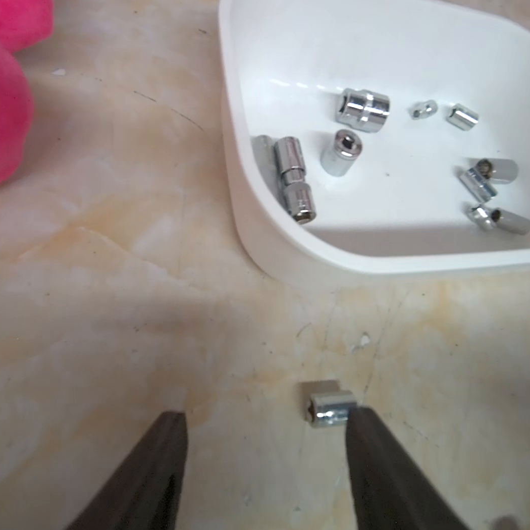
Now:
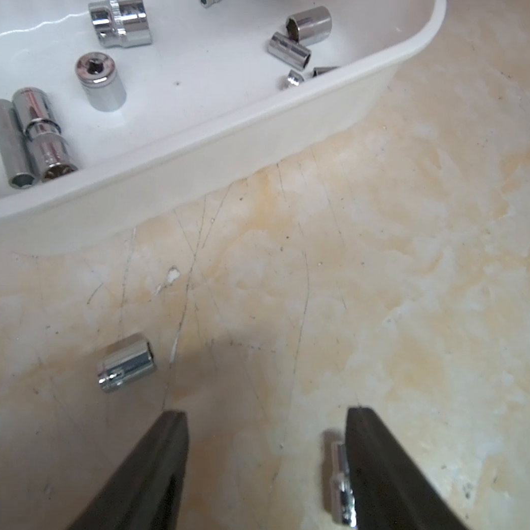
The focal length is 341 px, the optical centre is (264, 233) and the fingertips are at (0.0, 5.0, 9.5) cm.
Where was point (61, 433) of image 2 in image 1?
[264, 447]
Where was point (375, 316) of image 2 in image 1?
[520, 448]
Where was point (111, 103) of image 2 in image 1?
[337, 170]
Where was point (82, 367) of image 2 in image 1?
[286, 392]
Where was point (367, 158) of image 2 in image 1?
[523, 300]
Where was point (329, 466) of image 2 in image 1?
out of view
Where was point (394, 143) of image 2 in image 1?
out of view
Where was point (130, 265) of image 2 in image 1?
[333, 316]
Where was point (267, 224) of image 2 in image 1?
[442, 326]
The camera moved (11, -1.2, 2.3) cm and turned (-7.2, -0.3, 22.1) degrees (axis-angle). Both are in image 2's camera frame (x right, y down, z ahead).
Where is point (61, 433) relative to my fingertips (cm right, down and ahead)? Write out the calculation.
Match in image 1: (264, 447)
Lens distortion: small
Without the rotation = (264, 447) rotated by (7.2, 0.3, -22.1) degrees = (333, 378)
Disparity in x = 333 - 61 = 272 px
Pixels from centre = 333 - 264 = 69 px
Depth = (focal length × move right - pixels from centre × move ahead) / disparity = (341 × 11 - 69 × 2.3) / 272 = (3751 - 158.7) / 272 = 3592.3 / 272 = 13.2 cm
Right of the camera ≈ -7.9 cm
Down from the camera ≈ 7.3 cm
From the fingertips = (right, down, depth) - fingertips = (-7.9, 7.3, 13.2) - (0.0, 5.0, 9.5) = (-7.9, 2.3, 3.7) cm
Would the fingertips close on that exact spot? no
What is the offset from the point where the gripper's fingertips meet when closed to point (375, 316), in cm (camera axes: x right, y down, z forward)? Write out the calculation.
Match in image 1: (520, 448)
Lens distortion: small
Without the rotation = (520, 448) rotated by (7.2, 0.3, -22.1) degrees = (562, 290)
Disparity in x = 562 - 375 = 187 px
Pixels from centre = 562 - 264 = 298 px
Depth = (focal length × move right - pixels from centre × move ahead) / disparity = (341 × 11 - 298 × 2.3) / 187 = (3751 - 685.4) / 187 = 3065.6 / 187 = 16.4 cm
Right of the camera ≈ 5.3 cm
Down from the camera ≈ 3.7 cm
From the fingertips = (right, down, depth) - fingertips = (5.3, 3.7, 16.4) - (0.0, 5.0, 9.5) = (5.3, -1.3, 6.9) cm
Would the fingertips close on that exact spot? no
